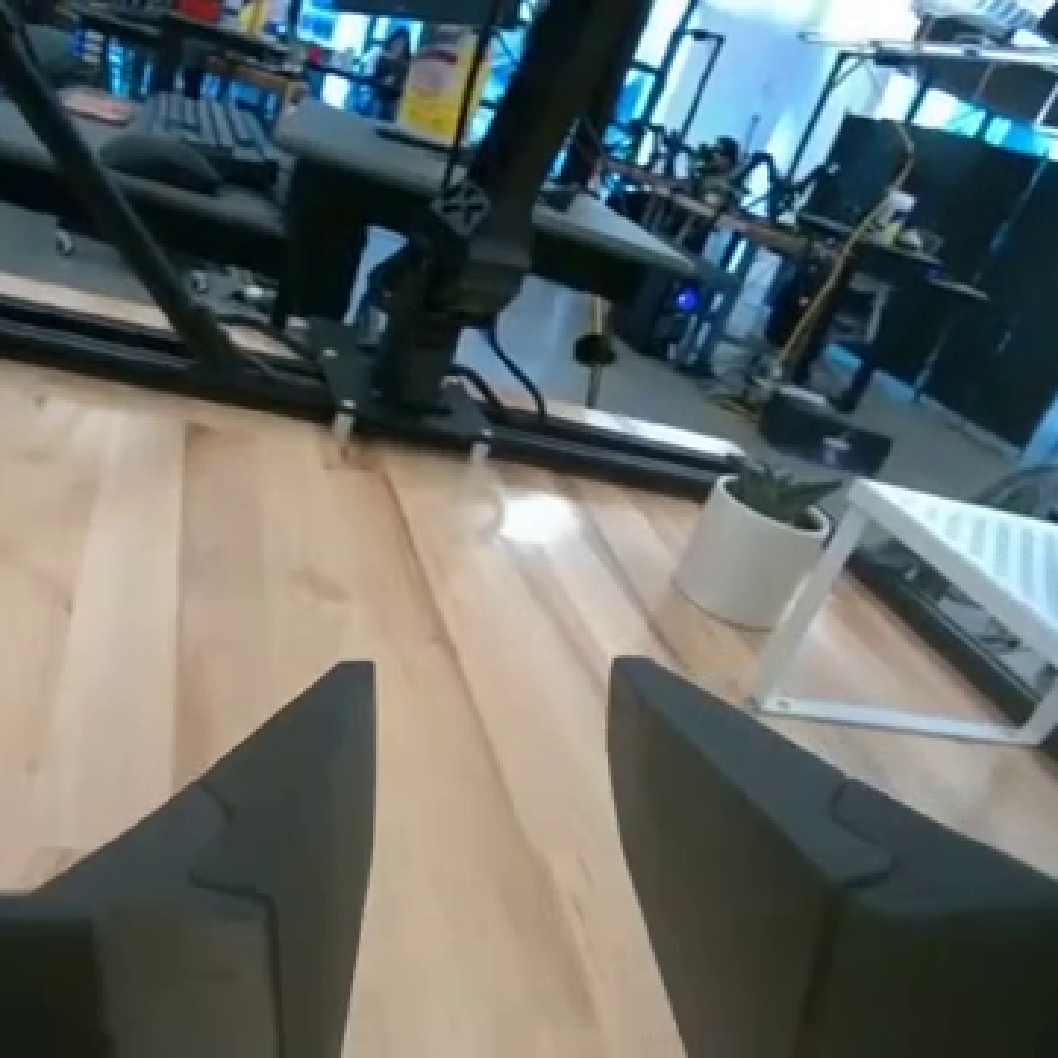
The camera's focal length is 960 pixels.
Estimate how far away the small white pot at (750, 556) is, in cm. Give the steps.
Physical size ~ 7.2 cm
Edge pixels: (722, 619), (767, 517)
Size in pixels = sqrt((767 - 722)**2 + (619 - 517)**2) = 111 px
Distance = focal length * physical size / size in pixels = 960 * 7.2 / 111 = 62.3 cm
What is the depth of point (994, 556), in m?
0.419
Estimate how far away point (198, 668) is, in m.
0.409
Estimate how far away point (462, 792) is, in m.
0.392
